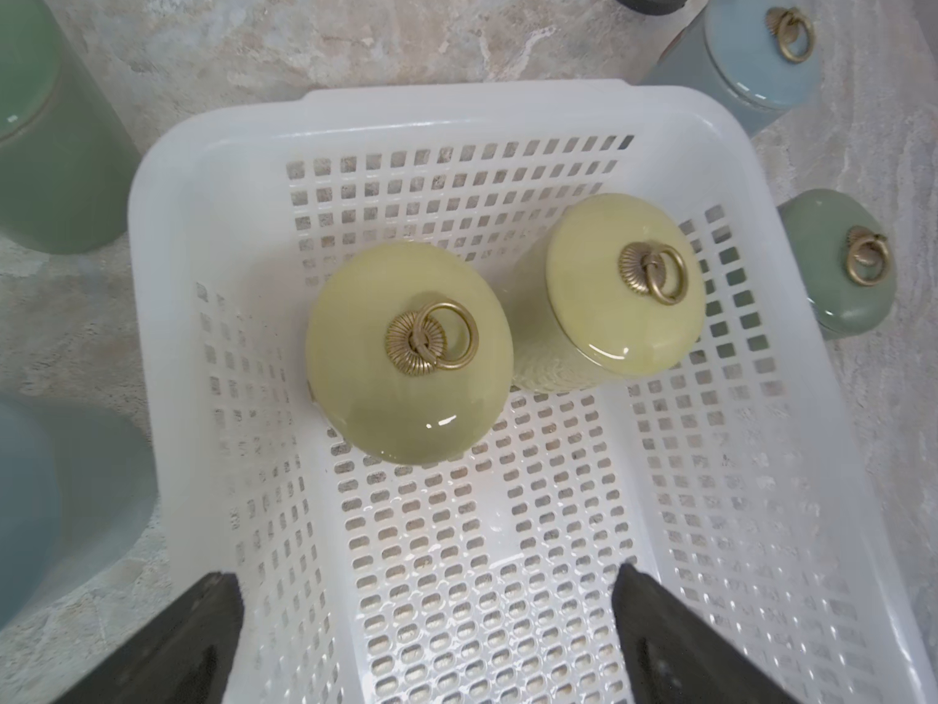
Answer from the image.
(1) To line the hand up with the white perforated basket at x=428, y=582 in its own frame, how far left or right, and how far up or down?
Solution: 0.003 m left and 0.123 m down
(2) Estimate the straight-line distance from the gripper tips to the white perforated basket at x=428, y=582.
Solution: approximately 0.150 m
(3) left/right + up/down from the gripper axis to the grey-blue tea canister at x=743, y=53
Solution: 0.179 m right and 0.122 m up
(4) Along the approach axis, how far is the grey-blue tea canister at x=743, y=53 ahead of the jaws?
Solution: approximately 0.220 m
